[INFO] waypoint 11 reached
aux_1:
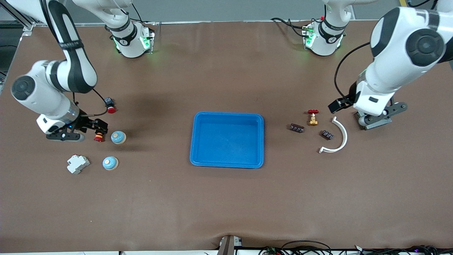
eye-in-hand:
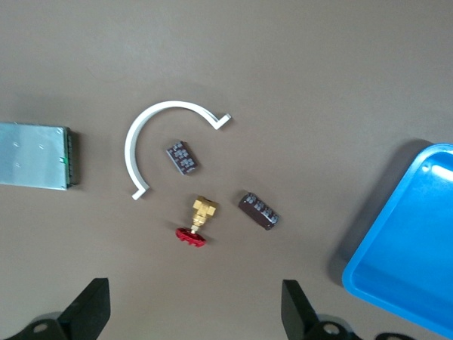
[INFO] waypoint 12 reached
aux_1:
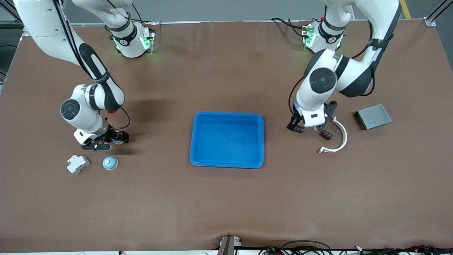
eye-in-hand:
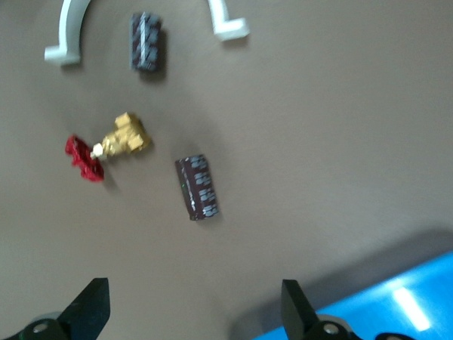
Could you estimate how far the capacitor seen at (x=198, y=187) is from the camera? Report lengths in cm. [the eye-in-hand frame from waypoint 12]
roughly 27.9 cm
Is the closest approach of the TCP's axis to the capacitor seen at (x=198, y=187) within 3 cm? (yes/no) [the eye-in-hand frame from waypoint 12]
no
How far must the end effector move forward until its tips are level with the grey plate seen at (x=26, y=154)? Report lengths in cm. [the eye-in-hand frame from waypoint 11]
roughly 29.8 cm
